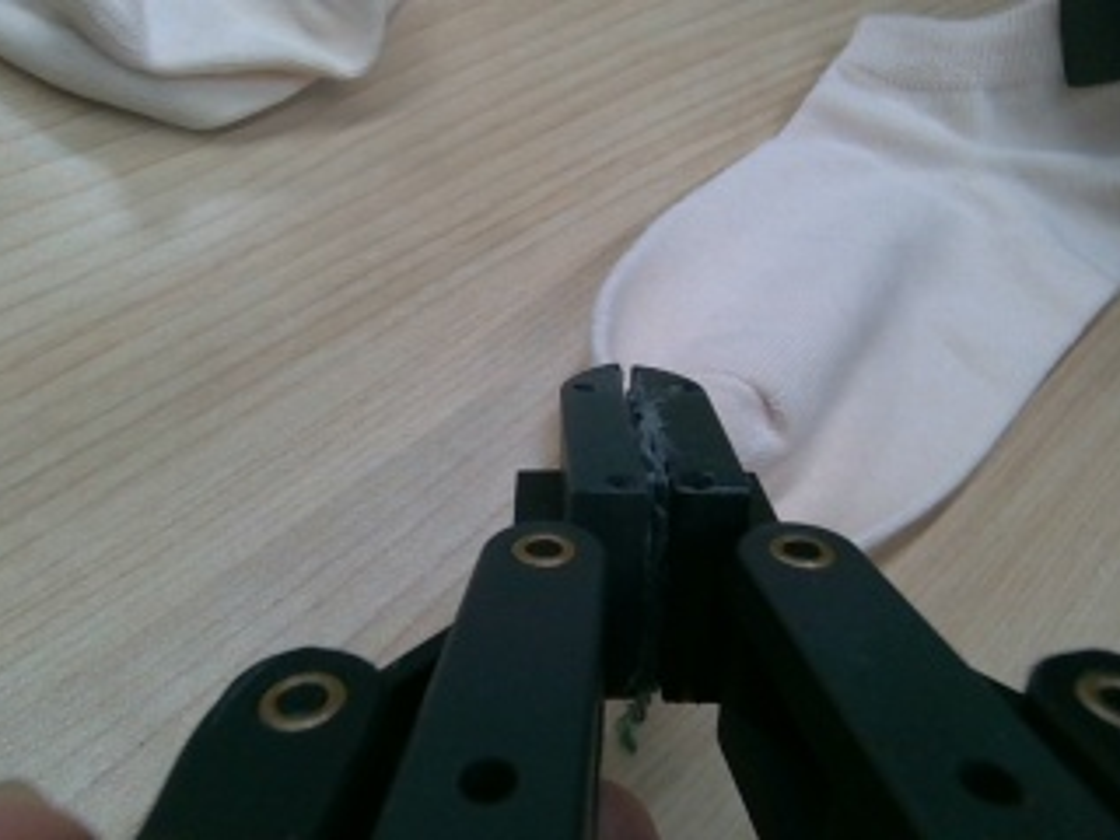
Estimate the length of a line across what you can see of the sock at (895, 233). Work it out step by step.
Physical size: about 8.0 cm
Edges: (784, 127), (1045, 376)
Apparent size = sqrt((1045 - 784)^2 + (376 - 127)^2) = 361 px
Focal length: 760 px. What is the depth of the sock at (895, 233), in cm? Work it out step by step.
Distance from the camera = focal length * physical size / apparent size = 760 * 8.0 / 361 = 16.8 cm
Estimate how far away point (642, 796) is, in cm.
10.5
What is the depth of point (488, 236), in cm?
15.2
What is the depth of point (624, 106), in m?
0.18
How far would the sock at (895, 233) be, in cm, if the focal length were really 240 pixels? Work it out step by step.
Distance from the camera = focal length * physical size / apparent size = 240 * 8.0 / 361 = 5.3 cm
